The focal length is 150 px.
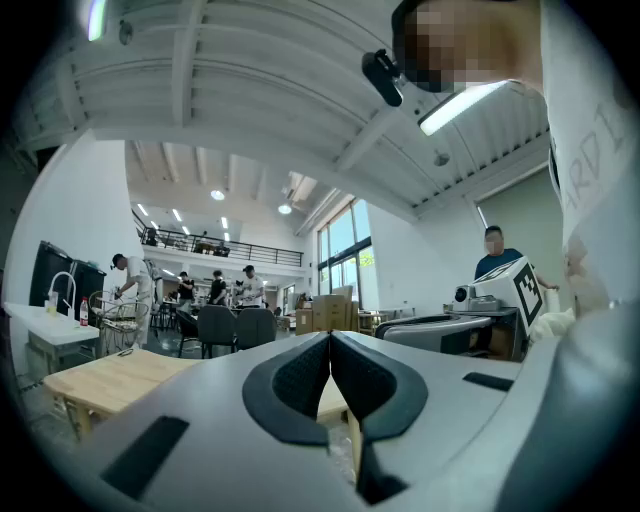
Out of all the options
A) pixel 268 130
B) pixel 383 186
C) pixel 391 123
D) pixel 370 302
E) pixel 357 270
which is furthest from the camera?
pixel 357 270

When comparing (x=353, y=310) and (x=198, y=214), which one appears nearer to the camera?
(x=353, y=310)

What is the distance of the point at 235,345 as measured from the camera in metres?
1.337

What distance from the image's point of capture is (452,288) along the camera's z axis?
209.5 cm

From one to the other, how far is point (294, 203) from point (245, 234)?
2.282 meters

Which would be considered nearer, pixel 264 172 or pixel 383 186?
pixel 383 186

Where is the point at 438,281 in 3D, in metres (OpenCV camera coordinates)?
(2.070, 0.444, 2.326)

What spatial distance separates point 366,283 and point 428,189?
2.860 metres

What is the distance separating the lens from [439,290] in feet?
7.496

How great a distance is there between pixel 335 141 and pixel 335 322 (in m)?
2.872

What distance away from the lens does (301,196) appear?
536.2 centimetres

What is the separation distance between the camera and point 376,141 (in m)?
1.482

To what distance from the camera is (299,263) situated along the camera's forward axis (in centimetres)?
635.6

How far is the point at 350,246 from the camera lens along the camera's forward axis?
4962 mm

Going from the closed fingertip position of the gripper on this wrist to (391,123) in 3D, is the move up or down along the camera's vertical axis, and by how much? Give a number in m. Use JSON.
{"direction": "up", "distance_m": 1.333}

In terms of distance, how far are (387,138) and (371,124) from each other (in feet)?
1.078

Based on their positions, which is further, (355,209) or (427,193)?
(355,209)

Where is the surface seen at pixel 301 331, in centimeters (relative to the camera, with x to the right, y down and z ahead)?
(-47.8, 162.3, 306.7)

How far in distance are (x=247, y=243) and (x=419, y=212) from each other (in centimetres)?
563.4

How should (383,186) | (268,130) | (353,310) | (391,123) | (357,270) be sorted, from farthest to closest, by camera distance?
(357,270) → (353,310) → (383,186) → (268,130) → (391,123)

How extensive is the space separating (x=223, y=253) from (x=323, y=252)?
403.7 cm

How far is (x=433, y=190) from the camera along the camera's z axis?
222.7 cm

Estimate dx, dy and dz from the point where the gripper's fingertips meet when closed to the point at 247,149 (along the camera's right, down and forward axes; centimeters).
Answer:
(-78.9, -116.0, 115.4)

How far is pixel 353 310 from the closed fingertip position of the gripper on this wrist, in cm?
314.8

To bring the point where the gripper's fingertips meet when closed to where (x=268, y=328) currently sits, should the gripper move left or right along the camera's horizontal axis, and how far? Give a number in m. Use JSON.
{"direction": "left", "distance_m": 0.563}

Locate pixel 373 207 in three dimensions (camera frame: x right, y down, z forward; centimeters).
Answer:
(136.5, -135.5, 391.2)

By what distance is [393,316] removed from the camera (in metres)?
2.558
